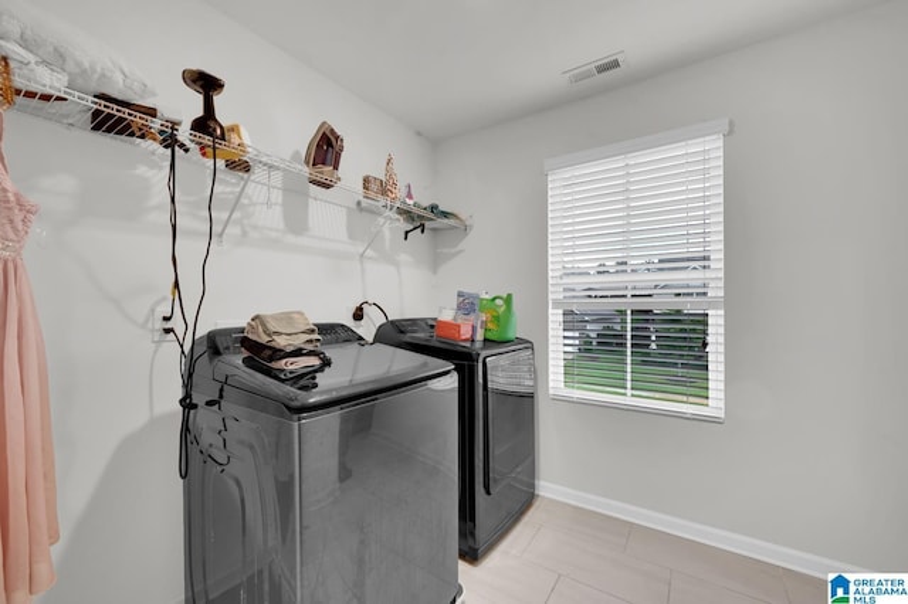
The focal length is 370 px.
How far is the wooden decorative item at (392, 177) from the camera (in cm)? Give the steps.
Opposite edges: (388, 153), (394, 201)
Physical span ≈ 29.5 cm
Apparent span = √((394 − 388)² + (201 − 153)²) = 48 px
Distance from the camera = focal length × physical span ÷ apparent span = 370 × 29.5 ÷ 48 = 227.4 cm
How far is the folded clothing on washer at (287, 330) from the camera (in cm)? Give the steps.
Opposite edges: (243, 335), (318, 329)
Physical span ≈ 26.0 cm
Apparent span = √((318 − 243)² + (335 − 329)²) = 75 px
Distance from the camera = focal length × physical span ÷ apparent span = 370 × 26.0 ÷ 75 = 128.3 cm
